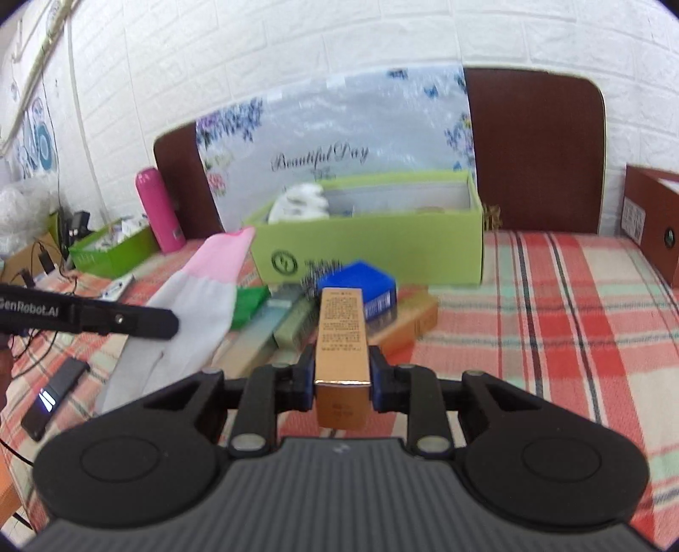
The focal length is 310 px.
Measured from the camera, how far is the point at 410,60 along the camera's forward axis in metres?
0.372

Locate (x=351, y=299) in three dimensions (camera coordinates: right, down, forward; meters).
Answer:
(0.005, 0.012, 0.152)

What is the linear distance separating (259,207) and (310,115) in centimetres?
19.7

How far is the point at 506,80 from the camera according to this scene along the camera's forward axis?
322 millimetres

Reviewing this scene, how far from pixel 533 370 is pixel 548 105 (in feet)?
1.143

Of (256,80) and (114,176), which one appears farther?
(114,176)

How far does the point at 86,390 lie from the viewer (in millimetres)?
274

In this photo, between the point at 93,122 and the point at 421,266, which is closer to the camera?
the point at 421,266

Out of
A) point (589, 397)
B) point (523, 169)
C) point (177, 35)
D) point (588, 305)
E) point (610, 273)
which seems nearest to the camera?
point (589, 397)

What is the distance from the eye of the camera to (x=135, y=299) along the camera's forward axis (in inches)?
17.66

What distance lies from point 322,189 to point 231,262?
275 mm

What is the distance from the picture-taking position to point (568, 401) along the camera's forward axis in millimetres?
181

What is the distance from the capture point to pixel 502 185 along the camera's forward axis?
39.9cm

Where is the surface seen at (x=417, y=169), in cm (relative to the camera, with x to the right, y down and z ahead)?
(11.3, -15.3, 43.3)

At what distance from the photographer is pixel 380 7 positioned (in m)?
0.336

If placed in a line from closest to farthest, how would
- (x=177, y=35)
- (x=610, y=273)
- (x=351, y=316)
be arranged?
1. (x=351, y=316)
2. (x=610, y=273)
3. (x=177, y=35)

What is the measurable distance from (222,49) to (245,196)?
0.972ft

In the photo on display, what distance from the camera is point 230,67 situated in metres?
0.457

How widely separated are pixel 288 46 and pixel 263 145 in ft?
0.589

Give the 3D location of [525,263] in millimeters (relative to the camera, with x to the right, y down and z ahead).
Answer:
(225, -13, 337)

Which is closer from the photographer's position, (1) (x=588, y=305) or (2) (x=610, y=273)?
(1) (x=588, y=305)

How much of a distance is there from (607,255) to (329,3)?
1.772 ft

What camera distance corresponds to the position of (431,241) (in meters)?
0.308
